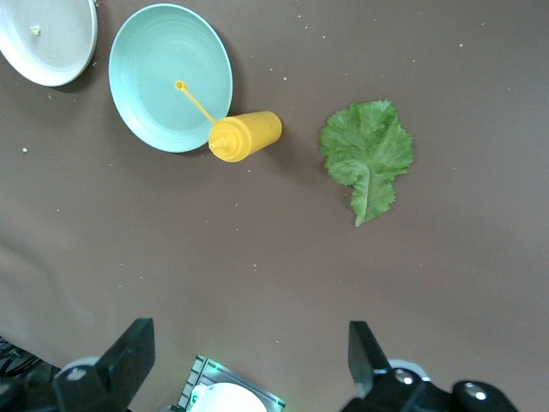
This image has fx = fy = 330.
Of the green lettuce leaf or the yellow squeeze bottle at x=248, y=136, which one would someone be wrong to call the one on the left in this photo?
the green lettuce leaf
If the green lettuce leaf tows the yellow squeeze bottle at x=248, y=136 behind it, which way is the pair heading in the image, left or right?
right
